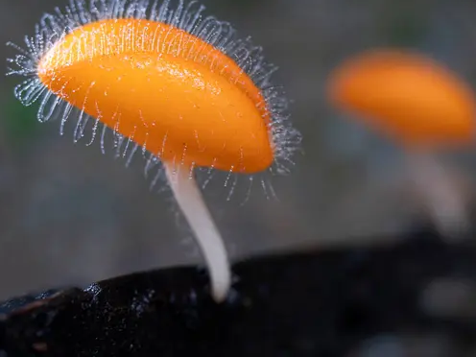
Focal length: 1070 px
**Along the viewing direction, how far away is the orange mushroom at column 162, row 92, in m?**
0.065 m

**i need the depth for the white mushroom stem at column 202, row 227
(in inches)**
3.0 in

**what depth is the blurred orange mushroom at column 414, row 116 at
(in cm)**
11.3 cm

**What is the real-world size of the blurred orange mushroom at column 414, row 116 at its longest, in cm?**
2.2 cm

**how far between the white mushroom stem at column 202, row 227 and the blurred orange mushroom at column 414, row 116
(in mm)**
43 mm

